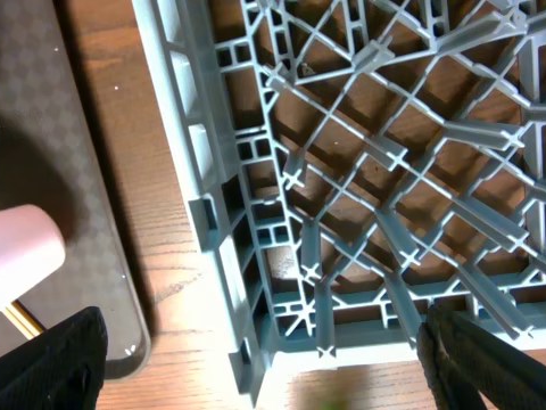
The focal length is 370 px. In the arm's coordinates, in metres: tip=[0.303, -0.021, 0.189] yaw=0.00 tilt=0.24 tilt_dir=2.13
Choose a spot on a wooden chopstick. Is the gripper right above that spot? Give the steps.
Wooden chopstick: pixel (16, 312)
Going straight down, the gripper lands at: (290, 193)
Gap right in the picture ≈ -0.260 m
Gap up in the picture ≈ -0.127 m
Picture right, in the arm's axes = (cos(yaw), sin(yaw)) = (cos(0.00), sin(0.00)) = (1.000, 0.000)
Picture up, in the arm's axes = (-sin(yaw), cos(yaw)) = (0.000, 1.000)
Move = gap right * picture right + gap up * picture up = -0.260 * (1.000, 0.000) + (-0.127) * (0.000, 1.000) = (-0.260, -0.127) m
New position = tip + move = (0.303, -0.021) + (-0.260, -0.127) = (0.043, -0.148) m
Length of the move = sqrt((-0.260)^2 + (-0.127)^2) = 0.289 m
Lined up (within 0.02 m)? 0.289 >= 0.02, so no
